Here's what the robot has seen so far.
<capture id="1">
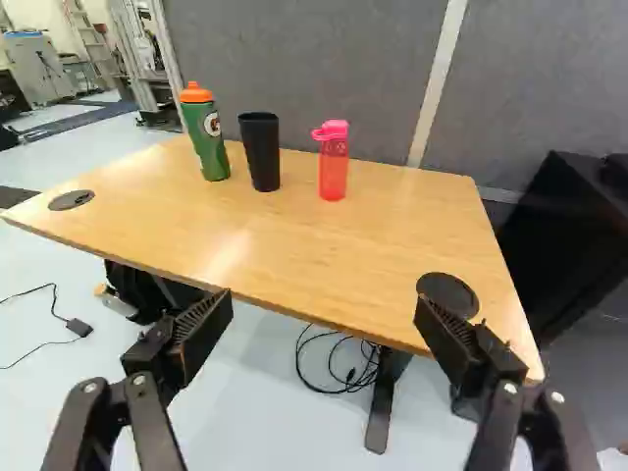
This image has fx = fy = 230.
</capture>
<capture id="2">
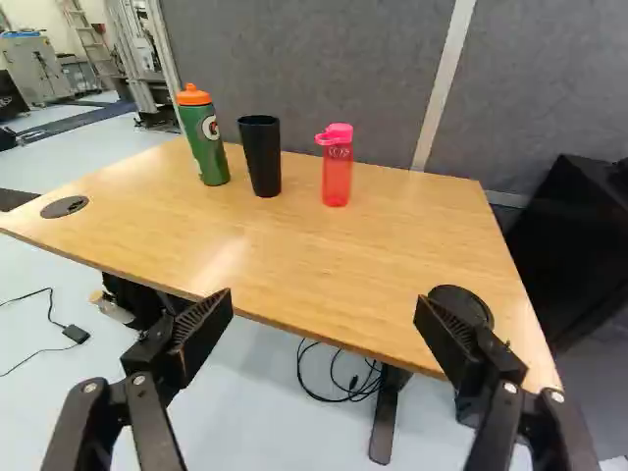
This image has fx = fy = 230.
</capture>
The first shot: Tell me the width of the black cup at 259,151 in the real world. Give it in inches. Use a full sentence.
A grasp on the black cup at 259,151 requires a jaw opening of about 3.0 in.

